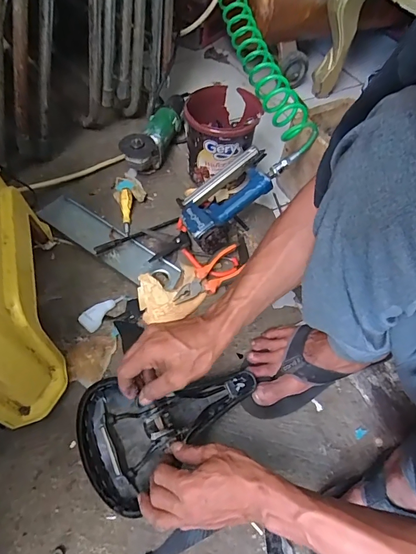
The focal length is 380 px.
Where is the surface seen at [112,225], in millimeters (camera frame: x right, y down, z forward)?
(-184, -99, 738)

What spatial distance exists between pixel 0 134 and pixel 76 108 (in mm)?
294

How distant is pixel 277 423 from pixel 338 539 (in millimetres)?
216

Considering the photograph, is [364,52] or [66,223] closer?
[66,223]

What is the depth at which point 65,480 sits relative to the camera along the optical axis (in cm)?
50.6

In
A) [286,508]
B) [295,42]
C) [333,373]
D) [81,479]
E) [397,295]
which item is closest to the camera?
[397,295]

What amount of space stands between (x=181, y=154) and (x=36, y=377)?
0.589m

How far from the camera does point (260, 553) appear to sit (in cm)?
47.7

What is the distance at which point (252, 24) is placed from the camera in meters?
0.786

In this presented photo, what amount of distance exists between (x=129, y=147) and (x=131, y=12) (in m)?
0.279

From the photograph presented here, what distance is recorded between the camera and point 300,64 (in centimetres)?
99.6

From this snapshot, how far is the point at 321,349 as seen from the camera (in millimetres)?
567

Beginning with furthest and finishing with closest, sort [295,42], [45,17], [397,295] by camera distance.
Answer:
[295,42], [45,17], [397,295]

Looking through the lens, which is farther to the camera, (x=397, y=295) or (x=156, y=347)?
(x=156, y=347)

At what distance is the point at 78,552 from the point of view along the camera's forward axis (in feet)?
1.528

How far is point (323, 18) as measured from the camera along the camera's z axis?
95.3cm

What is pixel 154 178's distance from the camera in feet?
2.727

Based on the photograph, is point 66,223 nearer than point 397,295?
No

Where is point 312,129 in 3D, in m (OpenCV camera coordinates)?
(0.179, -0.254, 0.657)

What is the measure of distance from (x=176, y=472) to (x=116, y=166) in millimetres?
637

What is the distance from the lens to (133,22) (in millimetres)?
789

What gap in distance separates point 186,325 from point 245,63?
0.588 metres

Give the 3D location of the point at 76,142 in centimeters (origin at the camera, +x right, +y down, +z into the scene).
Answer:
(-29.6, -30.2, 85.8)
